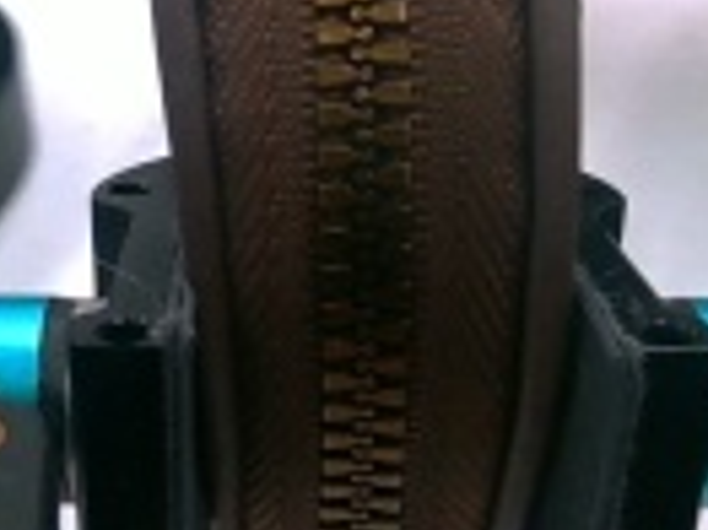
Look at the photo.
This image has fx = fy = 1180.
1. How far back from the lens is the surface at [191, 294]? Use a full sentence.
The surface at [191, 294] lies at roughly 8.2 centimetres from the camera.
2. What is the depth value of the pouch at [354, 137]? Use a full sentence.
The camera sees the pouch at [354, 137] at a depth of 7.7 centimetres.
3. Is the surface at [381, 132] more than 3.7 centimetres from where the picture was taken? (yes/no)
Yes.
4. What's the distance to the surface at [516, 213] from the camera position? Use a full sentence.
The surface at [516, 213] lies at roughly 8.0 centimetres from the camera.
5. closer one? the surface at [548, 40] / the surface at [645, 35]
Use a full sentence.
Of the surface at [645, 35] and the surface at [548, 40], the one nearer the lens is the surface at [548, 40].
